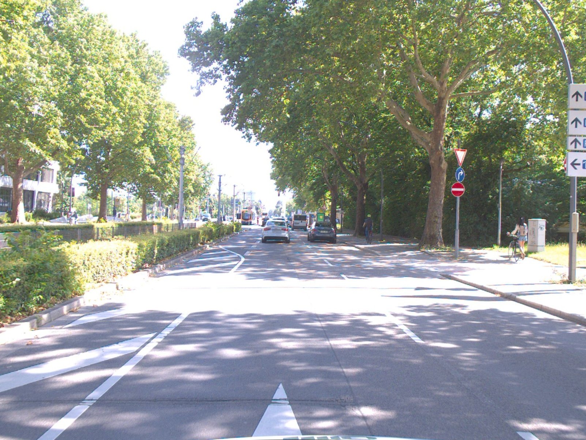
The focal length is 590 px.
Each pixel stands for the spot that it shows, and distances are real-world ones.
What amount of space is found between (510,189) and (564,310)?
84.2 ft

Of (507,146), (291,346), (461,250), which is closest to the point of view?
(291,346)

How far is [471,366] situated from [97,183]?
74.1 meters

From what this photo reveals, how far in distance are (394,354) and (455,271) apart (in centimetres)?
1290

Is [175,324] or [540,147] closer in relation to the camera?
[175,324]

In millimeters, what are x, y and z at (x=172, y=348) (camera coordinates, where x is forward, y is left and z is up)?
(6949, 1415, -1438)

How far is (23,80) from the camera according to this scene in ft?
147

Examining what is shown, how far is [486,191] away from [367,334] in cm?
2841

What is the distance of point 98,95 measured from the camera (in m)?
49.7

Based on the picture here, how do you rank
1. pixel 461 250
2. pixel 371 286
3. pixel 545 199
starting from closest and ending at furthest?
pixel 371 286
pixel 461 250
pixel 545 199

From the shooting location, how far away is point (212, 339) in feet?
24.9

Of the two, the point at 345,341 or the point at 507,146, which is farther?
the point at 507,146

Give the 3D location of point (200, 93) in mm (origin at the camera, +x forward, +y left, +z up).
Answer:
(31232, 4880, 6360)

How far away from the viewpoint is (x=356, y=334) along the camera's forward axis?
26.5 ft

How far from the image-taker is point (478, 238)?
35.4 meters

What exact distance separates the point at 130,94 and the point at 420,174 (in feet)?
91.0

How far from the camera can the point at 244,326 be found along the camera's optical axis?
8615 mm

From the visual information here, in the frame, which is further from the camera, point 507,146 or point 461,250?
point 507,146

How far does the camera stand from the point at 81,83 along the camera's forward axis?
47992 millimetres

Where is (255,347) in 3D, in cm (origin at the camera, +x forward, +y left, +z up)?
(712, 45, -146)

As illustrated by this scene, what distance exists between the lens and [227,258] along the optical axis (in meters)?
23.0

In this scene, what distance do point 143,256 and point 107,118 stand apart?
38416mm

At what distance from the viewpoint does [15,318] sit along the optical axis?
836cm
